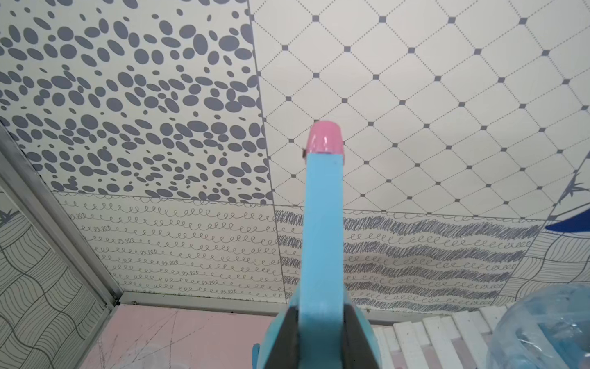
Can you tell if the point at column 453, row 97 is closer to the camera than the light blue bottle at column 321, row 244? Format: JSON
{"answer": false}
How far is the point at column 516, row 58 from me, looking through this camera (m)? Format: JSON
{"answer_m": 0.262}
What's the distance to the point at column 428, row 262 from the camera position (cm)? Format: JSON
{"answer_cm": 47.4}
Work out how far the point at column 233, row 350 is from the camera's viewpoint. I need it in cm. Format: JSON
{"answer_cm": 54.8}
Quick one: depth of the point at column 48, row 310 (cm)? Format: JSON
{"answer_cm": 55.4}
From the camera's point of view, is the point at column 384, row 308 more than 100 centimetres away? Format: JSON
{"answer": false}
